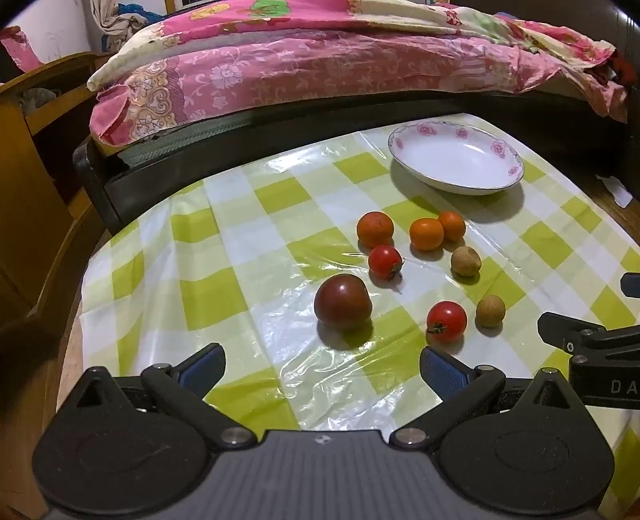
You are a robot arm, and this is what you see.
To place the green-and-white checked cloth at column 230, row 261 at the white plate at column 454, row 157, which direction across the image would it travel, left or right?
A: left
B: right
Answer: B
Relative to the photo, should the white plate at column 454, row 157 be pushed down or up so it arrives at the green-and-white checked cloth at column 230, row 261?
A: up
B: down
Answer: B
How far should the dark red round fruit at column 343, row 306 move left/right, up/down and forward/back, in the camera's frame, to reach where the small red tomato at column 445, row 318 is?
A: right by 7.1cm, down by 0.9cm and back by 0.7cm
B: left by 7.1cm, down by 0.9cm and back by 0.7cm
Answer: A
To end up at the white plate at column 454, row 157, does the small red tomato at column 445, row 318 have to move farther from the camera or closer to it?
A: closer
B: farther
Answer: B
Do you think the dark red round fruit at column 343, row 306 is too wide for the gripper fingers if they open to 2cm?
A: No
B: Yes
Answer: B
